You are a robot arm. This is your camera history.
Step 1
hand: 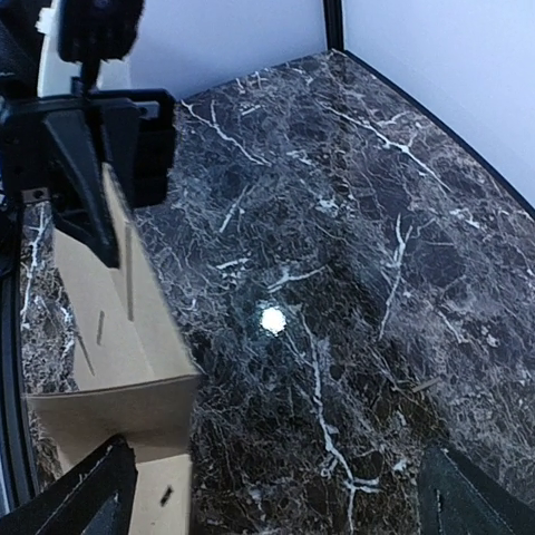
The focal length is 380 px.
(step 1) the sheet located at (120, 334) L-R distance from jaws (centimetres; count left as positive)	7
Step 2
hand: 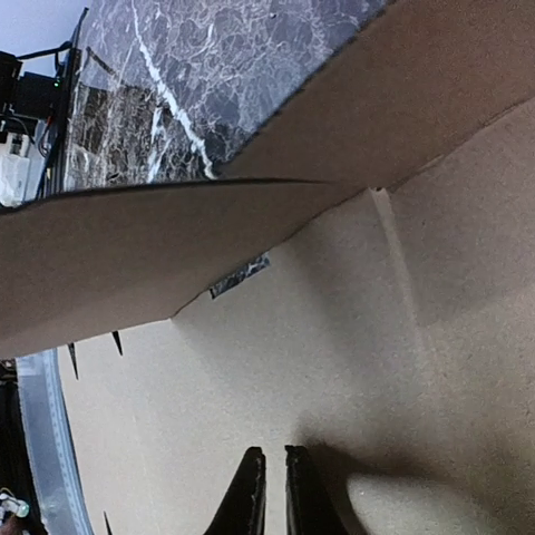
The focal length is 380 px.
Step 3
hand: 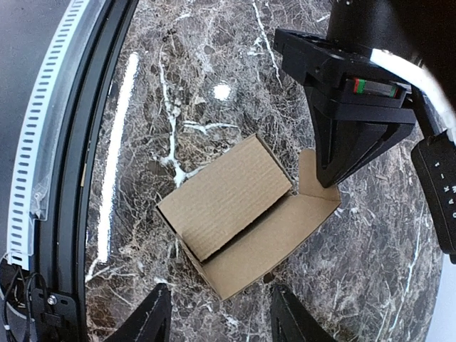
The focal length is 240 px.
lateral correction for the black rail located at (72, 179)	left
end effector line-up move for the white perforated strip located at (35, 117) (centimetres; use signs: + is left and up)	[26, 4]
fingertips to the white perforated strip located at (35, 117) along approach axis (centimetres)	21
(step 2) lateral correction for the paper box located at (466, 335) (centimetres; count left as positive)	-4
